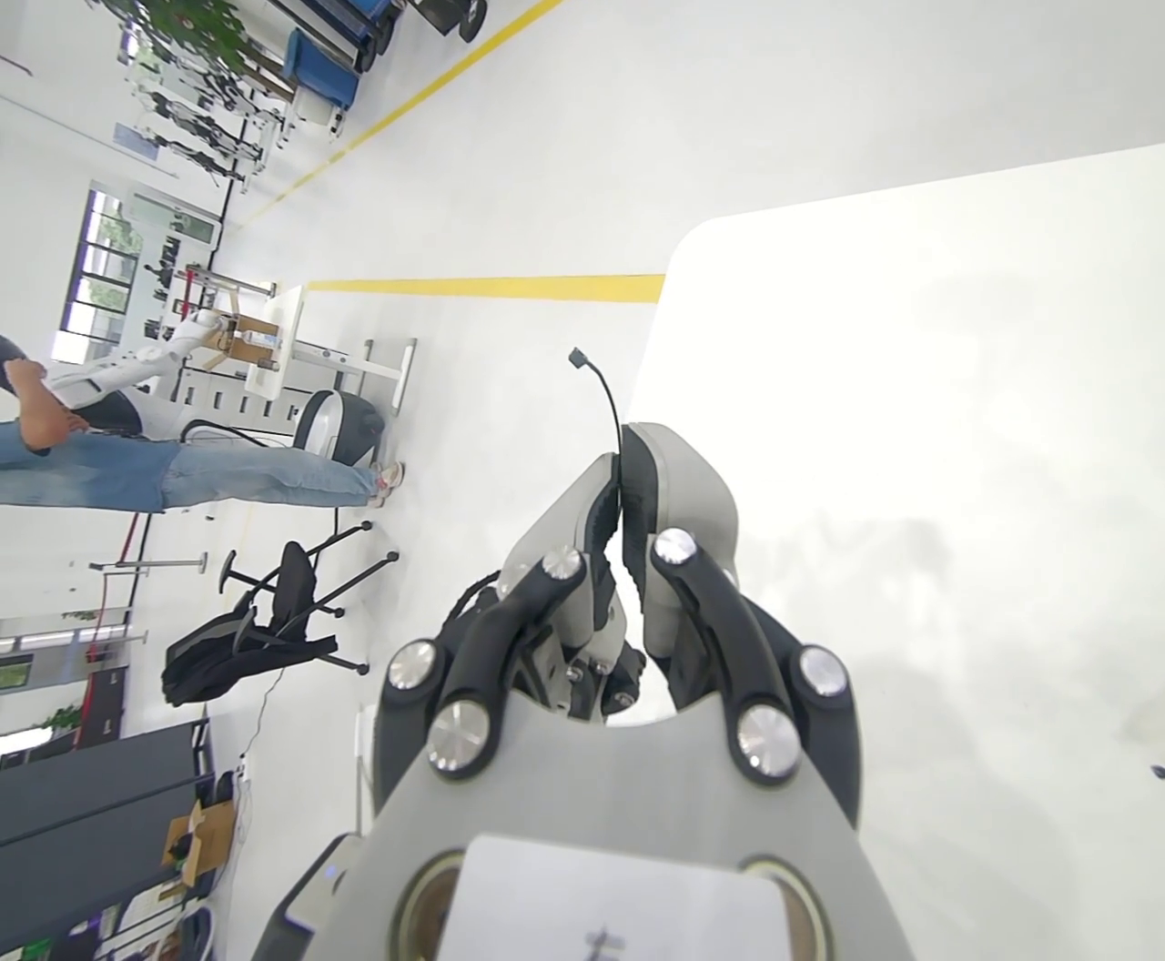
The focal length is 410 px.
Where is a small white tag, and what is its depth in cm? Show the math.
Position in the image: (523, 902)
Opposite edges: (454, 898), (782, 898)
Apparent size = 782 − 454 = 328 px
True size ≈ 3.5 cm
Depth = focal length × true size / apparent size = 410 × 3.5 / 328 = 4.4 cm
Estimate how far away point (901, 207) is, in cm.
34.1
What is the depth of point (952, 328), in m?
0.308
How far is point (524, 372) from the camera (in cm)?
177.4
